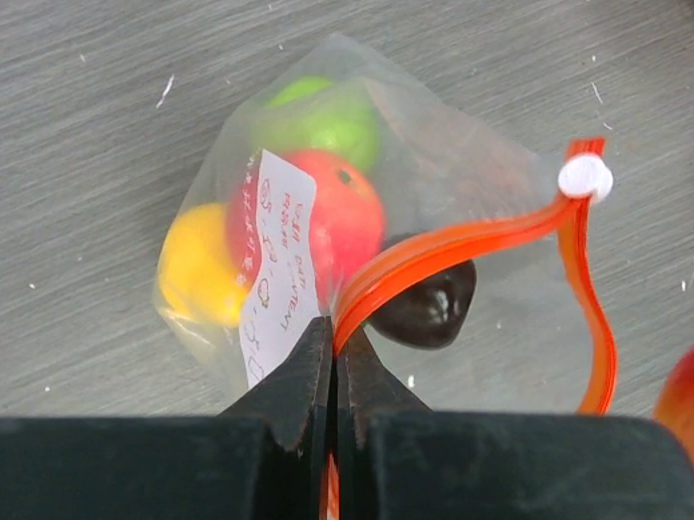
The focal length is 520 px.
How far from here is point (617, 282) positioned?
1.347 feet

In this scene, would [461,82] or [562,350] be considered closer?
[461,82]

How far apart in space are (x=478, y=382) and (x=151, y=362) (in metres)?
0.242

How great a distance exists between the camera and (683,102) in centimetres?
40.3

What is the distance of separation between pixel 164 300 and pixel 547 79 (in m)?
0.314

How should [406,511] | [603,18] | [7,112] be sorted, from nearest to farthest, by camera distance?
1. [406,511]
2. [7,112]
3. [603,18]

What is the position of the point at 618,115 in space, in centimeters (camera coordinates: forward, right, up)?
(39.6, 20.4, 10.9)

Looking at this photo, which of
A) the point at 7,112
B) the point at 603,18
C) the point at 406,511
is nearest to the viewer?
the point at 406,511

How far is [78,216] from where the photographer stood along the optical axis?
1.138 ft

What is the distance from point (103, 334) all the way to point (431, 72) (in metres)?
0.293

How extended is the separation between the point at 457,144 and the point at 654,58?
168 mm

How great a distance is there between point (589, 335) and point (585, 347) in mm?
10

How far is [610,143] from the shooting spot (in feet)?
1.306

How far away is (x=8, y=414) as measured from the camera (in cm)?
35.3

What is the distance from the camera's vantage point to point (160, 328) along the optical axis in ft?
1.189

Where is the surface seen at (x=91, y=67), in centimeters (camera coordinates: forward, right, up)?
(33.9, -16.7, 12.6)

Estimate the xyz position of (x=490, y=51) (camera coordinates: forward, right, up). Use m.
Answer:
(0.377, 0.102, 0.149)

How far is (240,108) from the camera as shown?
355 mm

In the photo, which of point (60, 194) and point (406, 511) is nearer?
point (406, 511)

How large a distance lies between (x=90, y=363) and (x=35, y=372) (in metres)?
0.037

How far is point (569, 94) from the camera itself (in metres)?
0.389

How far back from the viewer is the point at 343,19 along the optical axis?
36.0cm
